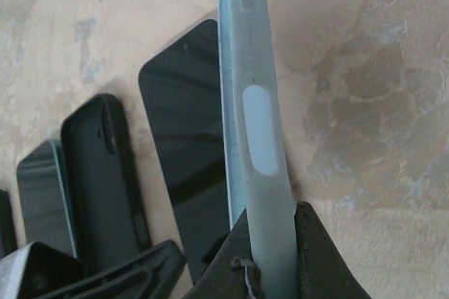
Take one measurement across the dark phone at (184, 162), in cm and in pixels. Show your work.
Actual span ≈ 13.7 cm
Edge pixels: (177, 40), (191, 277)
Apparent span = √((191 − 177)² + (277 − 40)²) = 237 px
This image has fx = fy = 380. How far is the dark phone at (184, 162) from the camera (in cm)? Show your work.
Distance from the camera = focal length × actual span / apparent span = 380 × 13.7 / 237 = 22.0 cm
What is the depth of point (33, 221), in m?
0.312
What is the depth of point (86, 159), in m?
0.283
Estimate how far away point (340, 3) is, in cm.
18.1
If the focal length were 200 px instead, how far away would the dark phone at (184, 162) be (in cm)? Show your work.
Distance from the camera = focal length × actual span / apparent span = 200 × 13.7 / 237 = 11.6 cm
